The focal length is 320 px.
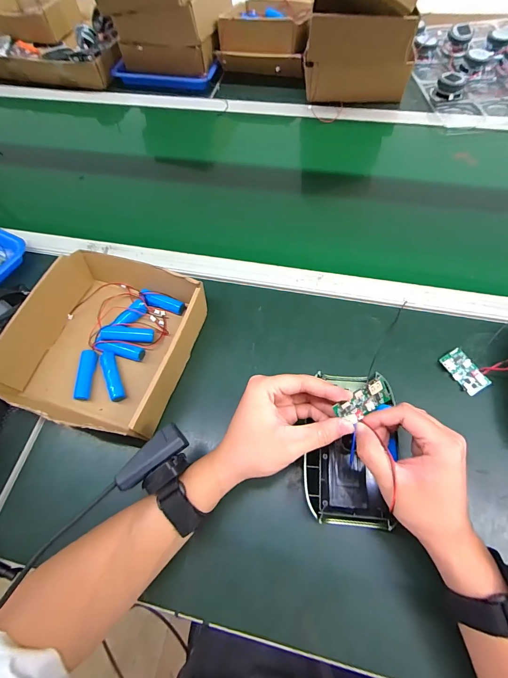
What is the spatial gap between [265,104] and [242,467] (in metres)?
0.741

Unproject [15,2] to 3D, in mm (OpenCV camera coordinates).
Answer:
(-710, -1000, 961)

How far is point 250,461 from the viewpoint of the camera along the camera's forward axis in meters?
0.290

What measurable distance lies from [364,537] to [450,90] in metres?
0.838

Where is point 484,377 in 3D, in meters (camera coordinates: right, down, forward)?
(0.281, 0.047, 0.394)

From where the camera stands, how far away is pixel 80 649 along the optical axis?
292mm

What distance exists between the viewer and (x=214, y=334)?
45.4 cm

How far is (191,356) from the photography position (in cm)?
44.1

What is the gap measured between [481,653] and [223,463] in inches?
10.34

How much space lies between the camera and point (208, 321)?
1.528 ft

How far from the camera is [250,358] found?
43.7 cm

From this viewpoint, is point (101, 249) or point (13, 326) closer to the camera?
point (13, 326)

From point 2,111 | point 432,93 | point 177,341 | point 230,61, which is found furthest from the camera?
point 2,111

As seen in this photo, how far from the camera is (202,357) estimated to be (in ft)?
1.443

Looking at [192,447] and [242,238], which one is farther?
[242,238]

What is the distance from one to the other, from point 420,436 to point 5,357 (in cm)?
47.5

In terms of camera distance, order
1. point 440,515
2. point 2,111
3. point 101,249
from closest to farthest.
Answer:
point 440,515 < point 101,249 < point 2,111

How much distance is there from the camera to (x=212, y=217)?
1025mm

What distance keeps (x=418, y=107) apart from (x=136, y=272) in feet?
2.216

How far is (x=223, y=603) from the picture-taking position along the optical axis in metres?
0.321

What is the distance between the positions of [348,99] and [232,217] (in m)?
0.490

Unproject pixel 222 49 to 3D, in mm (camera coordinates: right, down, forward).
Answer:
(-71, -650, 727)

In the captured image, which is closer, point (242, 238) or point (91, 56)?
point (91, 56)
